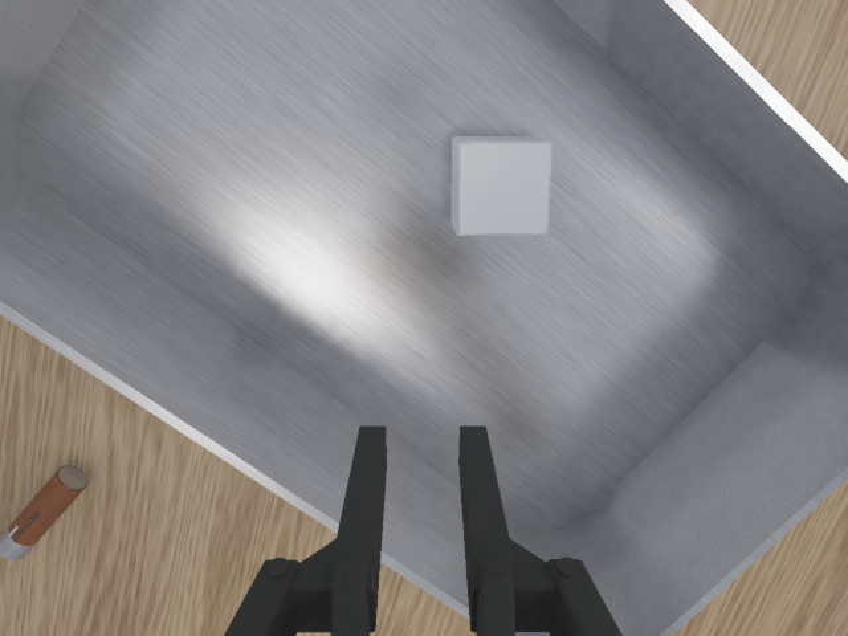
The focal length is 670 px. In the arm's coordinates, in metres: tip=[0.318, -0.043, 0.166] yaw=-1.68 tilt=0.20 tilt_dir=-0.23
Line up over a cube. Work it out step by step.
Cube: pixel (501, 184)
Where the gripper would land: (416, 326)
Offset right in the picture ≈ 0.029 m
Offset up in the picture ≈ 0.065 m
Picture right, in the arm's axes = (cos(yaw), sin(yaw)) = (cos(-1.68), sin(-1.68)) = (-0.109, -0.994)
Picture up, in the arm's axes = (-sin(yaw), cos(yaw)) = (0.994, -0.109)
Move = offset right × picture right + offset up × picture up = 0.029 × (-0.109, -0.994) + 0.065 × (0.994, -0.109) = (0.061, -0.036) m
Goal = tip + move = (0.318, -0.043) + (0.061, -0.036) = (0.379, -0.079) m
Distance to move = √(0.061² + (-0.036)²) = 0.071 m
Lined up before moving (within 0.02 m)? 0.071 ≥ 0.02, so no
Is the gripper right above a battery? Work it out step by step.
Battery: pixel (41, 512)
Where the gripper would land: (416, 326)
Offset right in the picture ≈ -0.167 m
Offset up in the picture ≈ -0.082 m
Picture right, in the arm's axes = (cos(yaw), sin(yaw)) = (cos(-1.68), sin(-1.68)) = (-0.109, -0.994)
Picture up, in the arm's axes = (-sin(yaw), cos(yaw)) = (0.994, -0.109)
Move = offset right × picture right + offset up × picture up = -0.167 × (-0.109, -0.994) + (-0.082) × (0.994, -0.109) = (-0.063, 0.175) m
Goal = tip + move = (0.318, -0.043) + (-0.063, 0.175) = (0.255, 0.132) m
Distance to move = √((-0.063)² + 0.175²) = 0.186 m
Lined up (within 0.02 m)? 0.186 ≥ 0.02, so no
